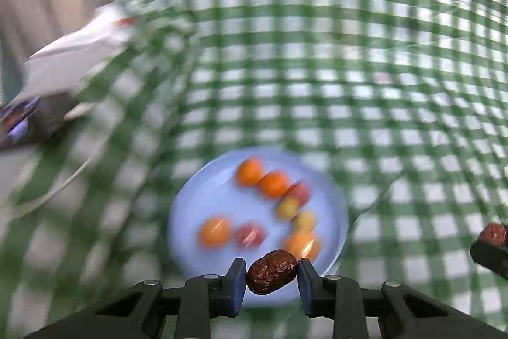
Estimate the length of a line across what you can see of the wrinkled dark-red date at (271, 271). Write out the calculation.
Physical size ≈ 1.9 cm
Edge pixels: (262, 257), (281, 287)
Size in pixels = sqrt((281 - 262)^2 + (287 - 257)^2) = 36 px
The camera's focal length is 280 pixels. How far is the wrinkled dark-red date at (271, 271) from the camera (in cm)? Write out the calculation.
Depth = focal length * physical size / size in pixels = 280 * 1.9 / 36 = 14.8 cm
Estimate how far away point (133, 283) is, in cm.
22.1
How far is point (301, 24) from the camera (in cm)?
47.3
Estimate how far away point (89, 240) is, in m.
0.206
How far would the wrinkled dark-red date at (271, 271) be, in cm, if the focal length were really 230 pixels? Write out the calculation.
Depth = focal length * physical size / size in pixels = 230 * 1.9 / 36 = 12.1 cm
